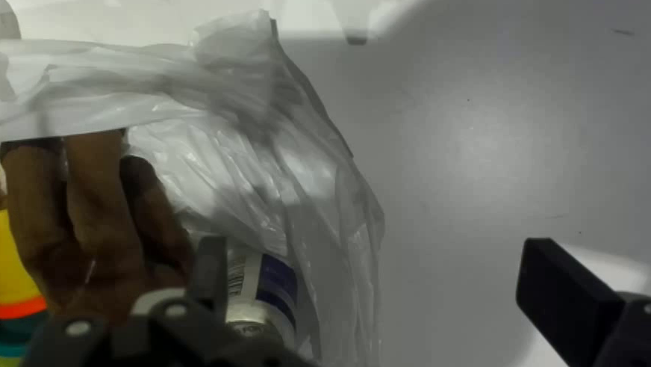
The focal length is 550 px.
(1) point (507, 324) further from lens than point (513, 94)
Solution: Yes
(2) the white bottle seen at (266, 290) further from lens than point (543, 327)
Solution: Yes
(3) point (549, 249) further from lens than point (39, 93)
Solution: No
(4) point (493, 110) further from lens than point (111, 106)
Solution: Yes
